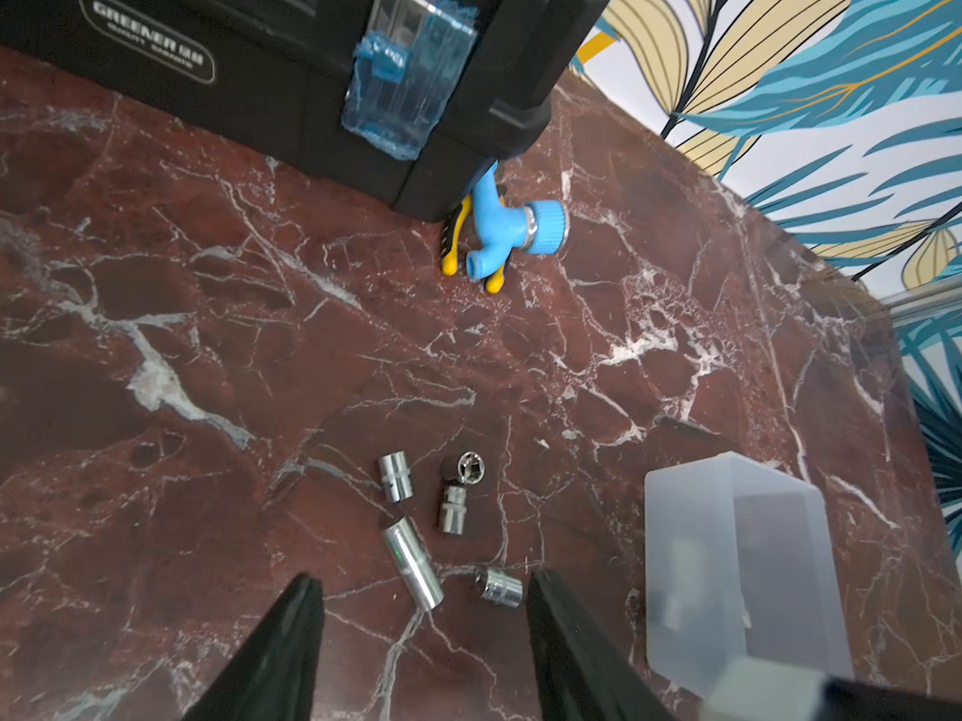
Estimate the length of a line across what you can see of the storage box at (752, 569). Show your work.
True size ≈ 13.3 cm
Edges: (646, 584), (833, 559)
Size in the image = √((833 − 646)² + (584 − 559)²) = 189 px
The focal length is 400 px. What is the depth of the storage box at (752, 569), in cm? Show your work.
Distance from the camera = focal length × true size / size in the image = 400 × 13.3 / 189 = 28.1 cm
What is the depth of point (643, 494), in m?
0.327
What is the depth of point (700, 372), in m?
0.403
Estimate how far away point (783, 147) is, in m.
0.516
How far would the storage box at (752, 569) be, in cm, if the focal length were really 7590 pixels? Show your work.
Distance from the camera = focal length × true size / size in the image = 7590 × 13.3 / 189 = 534.1 cm
